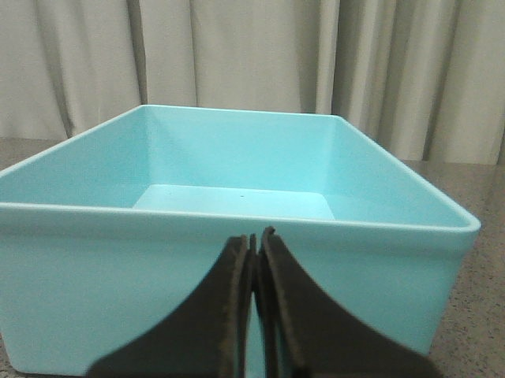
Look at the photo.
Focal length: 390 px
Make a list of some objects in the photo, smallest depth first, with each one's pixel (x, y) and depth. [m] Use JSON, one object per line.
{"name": "light blue plastic bin", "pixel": [106, 230], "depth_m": 0.172}
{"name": "beige curtain", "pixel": [424, 79], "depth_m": 0.656}

